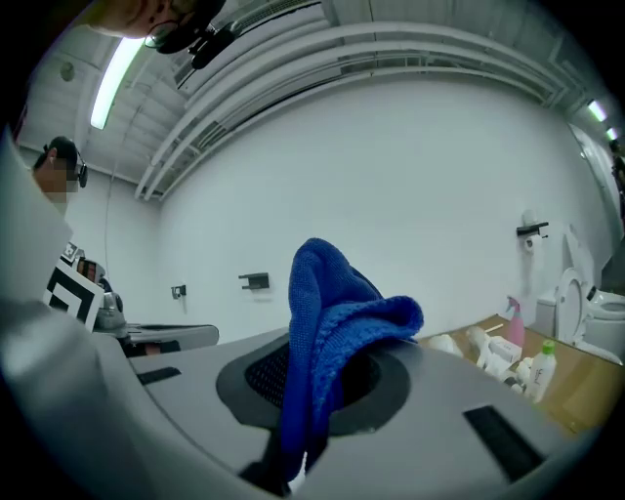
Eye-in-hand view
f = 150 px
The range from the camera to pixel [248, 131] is 4.2 feet.
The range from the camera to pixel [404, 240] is 2.4 feet.
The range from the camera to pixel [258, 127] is 4.1 feet.
